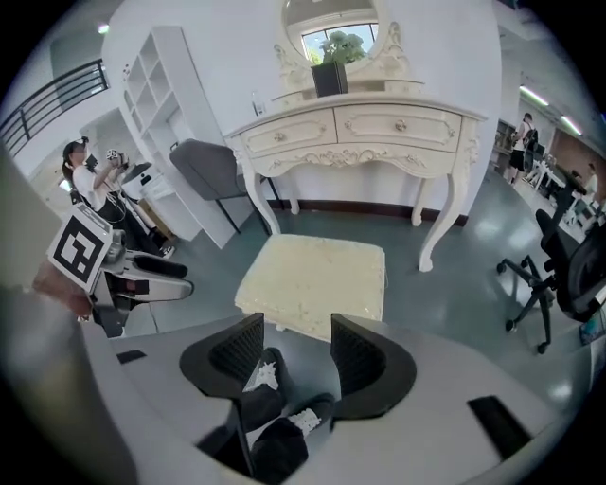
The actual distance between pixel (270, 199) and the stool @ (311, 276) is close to 112 cm.
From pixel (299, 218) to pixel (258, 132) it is 78 cm.
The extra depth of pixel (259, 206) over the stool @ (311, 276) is 46 cm.
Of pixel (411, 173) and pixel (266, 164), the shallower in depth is pixel (411, 173).
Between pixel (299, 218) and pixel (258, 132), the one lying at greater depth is pixel (299, 218).
